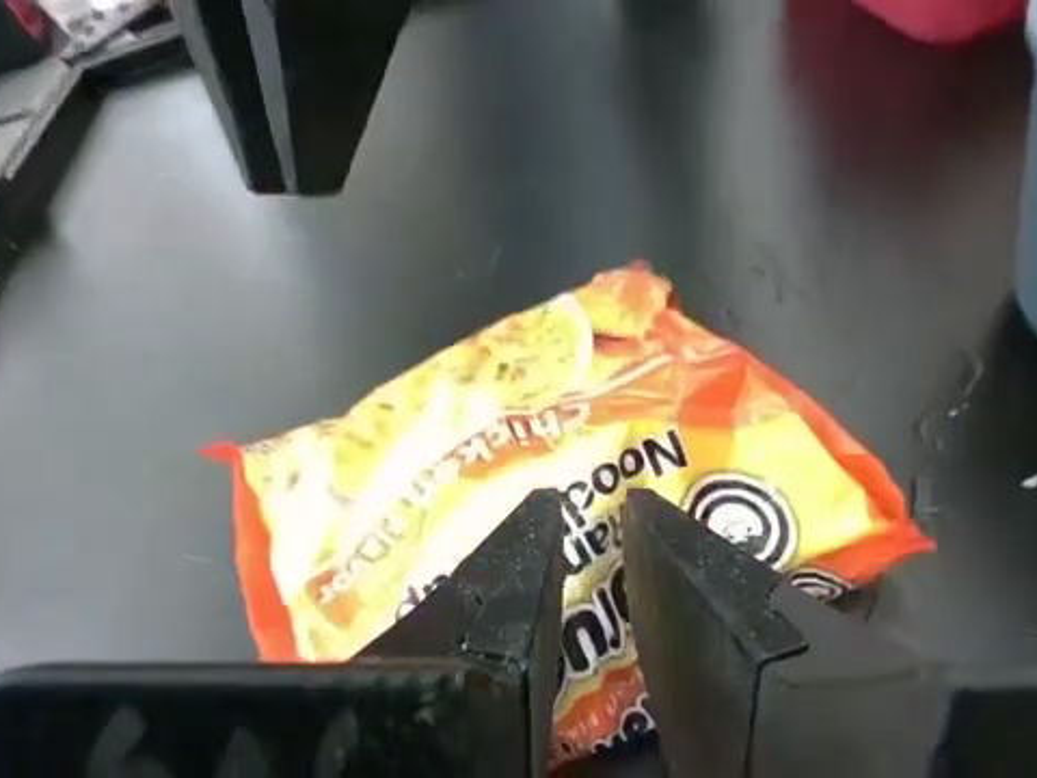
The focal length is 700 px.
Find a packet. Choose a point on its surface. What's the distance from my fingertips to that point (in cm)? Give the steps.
Where the fingertips would meet: at (593, 517), depth ~ 11.0 cm
Packet: at (593, 400), depth ~ 15.3 cm
Forward = object depth - fingertip depth = 15.3 - 11.0 = 4.3 cm
Right of the fingertips ~ 0.4 cm
Down from the fingertips ~ -1.8 cm
Total distance = sqrt(forward**2 + right**2 + down**2) = sqrt(4.3**2 + 0.4**2 + (-1.8)**2) = 4.7 cm
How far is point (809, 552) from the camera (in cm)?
13.1
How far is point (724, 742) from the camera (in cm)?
6.5
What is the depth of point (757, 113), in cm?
25.1
